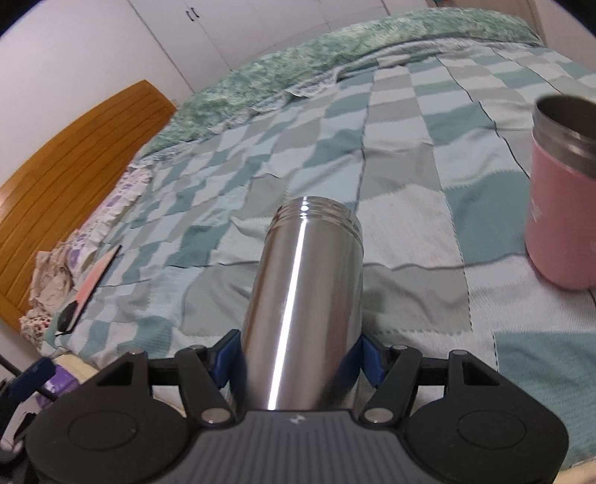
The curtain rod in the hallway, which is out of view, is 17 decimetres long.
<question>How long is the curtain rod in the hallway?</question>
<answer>17 decimetres.</answer>
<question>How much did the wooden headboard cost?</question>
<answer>The photo can't show that.</answer>
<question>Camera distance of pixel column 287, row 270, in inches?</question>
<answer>4.8 in</answer>
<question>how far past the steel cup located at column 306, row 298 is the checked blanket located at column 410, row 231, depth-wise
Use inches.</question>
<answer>4.4 in</answer>
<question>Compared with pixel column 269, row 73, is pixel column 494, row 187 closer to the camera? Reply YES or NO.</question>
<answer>YES</answer>
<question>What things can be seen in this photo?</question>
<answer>A bed with a checked cover, a wooden headboard, a steel container, a pink cup, white cupboards and a black gripper.</answer>
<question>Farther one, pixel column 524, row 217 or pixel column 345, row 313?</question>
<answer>pixel column 524, row 217</answer>
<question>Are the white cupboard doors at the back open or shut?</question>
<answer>Shut.</answer>
